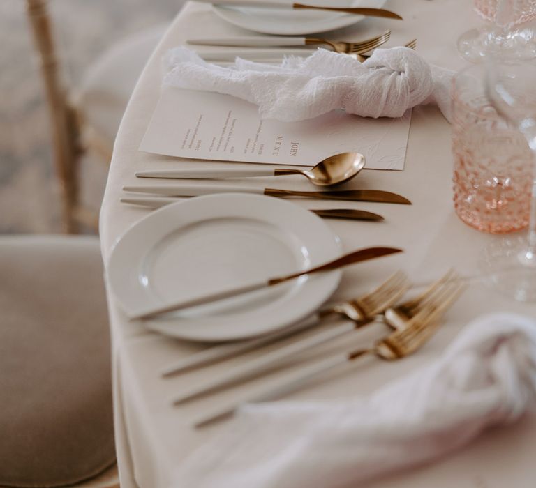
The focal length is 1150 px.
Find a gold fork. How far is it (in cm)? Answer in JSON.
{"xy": [317, 340], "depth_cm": 75.0}
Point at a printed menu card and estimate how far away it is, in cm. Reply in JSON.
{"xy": [267, 136], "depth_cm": 96.7}
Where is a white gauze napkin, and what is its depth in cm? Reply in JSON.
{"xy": [319, 82], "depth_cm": 95.8}
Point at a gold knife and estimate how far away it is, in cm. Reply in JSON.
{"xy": [271, 192], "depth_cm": 89.5}
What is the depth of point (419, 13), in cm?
113.7
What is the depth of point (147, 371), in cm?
75.1
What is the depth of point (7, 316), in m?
1.137
